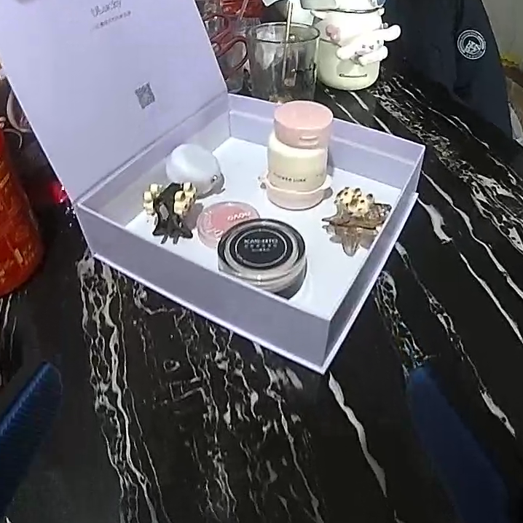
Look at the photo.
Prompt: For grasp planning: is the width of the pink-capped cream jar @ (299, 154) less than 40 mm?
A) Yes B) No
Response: B

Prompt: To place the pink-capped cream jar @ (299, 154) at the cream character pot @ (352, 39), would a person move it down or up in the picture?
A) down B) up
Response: B

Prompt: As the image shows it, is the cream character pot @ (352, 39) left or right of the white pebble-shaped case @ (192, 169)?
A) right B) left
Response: A

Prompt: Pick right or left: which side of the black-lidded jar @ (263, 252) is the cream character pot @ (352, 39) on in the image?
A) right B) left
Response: A

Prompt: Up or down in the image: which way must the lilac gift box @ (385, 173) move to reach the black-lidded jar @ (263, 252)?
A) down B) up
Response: A

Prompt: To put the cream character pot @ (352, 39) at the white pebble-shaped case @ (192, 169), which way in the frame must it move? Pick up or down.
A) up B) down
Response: B

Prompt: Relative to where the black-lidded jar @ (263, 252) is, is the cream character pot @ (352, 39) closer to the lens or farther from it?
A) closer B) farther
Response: B

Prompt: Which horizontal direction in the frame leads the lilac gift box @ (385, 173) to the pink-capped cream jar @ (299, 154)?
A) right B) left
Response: B

